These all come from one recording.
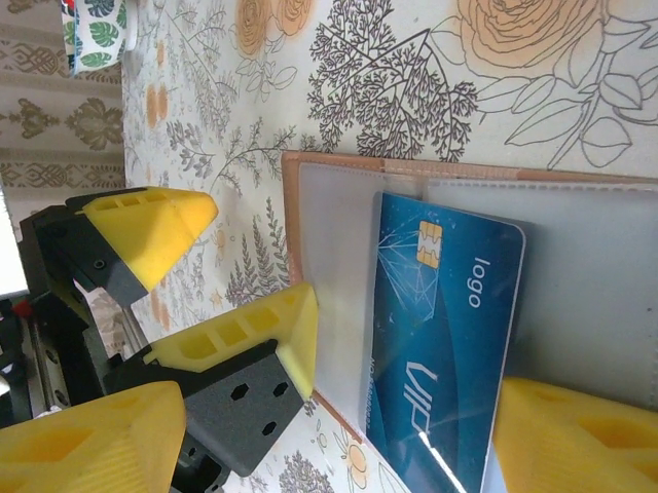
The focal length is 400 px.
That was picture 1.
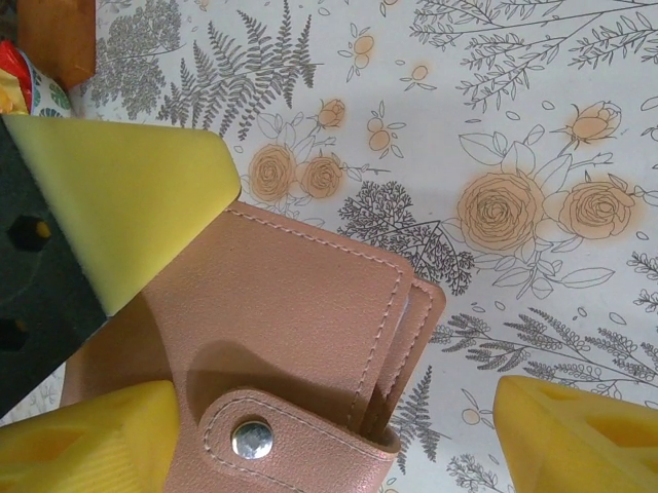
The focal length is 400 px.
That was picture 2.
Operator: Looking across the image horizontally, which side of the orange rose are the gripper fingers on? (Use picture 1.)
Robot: left
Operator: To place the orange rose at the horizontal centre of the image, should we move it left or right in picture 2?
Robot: left
